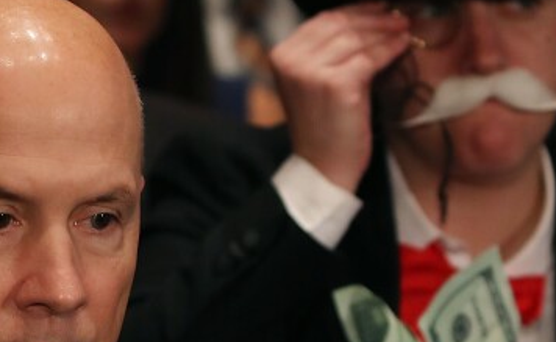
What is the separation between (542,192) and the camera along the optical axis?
649 cm

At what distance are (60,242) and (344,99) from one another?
1.51m

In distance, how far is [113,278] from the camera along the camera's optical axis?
4637 millimetres

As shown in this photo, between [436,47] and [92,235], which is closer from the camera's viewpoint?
[92,235]

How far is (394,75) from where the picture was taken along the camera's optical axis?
6.21m

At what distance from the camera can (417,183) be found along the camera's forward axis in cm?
637

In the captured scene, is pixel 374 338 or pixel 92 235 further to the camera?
pixel 374 338

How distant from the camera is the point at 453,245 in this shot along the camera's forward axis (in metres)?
6.34

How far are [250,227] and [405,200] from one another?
48 cm

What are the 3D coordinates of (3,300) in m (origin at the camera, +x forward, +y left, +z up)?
(4.55, 0.28, -0.13)

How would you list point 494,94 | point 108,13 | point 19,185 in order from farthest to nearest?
1. point 108,13
2. point 494,94
3. point 19,185

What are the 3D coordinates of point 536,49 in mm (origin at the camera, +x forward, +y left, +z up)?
(6149, -359, 169)

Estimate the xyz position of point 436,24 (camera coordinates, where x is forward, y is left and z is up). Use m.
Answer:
(6.16, -0.22, 0.20)

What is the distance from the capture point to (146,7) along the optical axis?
31.2ft

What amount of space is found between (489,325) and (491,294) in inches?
2.1

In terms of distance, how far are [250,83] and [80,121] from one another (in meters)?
5.41

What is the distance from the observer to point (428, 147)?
6238 mm

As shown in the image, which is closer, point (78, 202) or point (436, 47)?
point (78, 202)

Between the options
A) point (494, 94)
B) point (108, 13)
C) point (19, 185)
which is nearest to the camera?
point (19, 185)

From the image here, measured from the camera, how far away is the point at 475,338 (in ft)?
19.6

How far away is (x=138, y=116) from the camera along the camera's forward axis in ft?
15.4

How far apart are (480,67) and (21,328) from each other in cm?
164

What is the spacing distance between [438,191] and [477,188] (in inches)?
2.2
